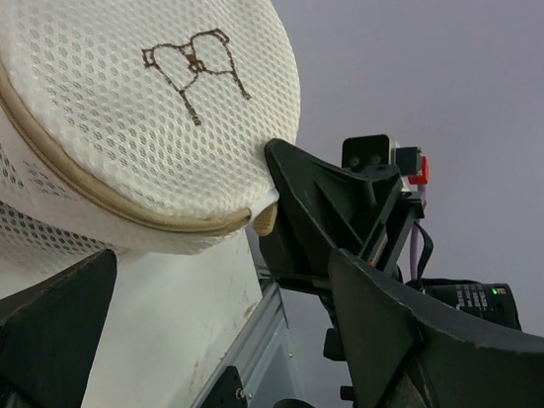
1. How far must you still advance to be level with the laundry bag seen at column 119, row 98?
4.5 centimetres.
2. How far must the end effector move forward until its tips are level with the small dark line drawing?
7.8 centimetres.
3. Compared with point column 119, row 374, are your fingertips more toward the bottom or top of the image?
Top.
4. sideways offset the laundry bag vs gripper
4.1 centimetres left.
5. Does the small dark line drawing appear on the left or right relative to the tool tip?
Left.
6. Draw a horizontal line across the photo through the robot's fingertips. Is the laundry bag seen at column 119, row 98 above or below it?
Above.
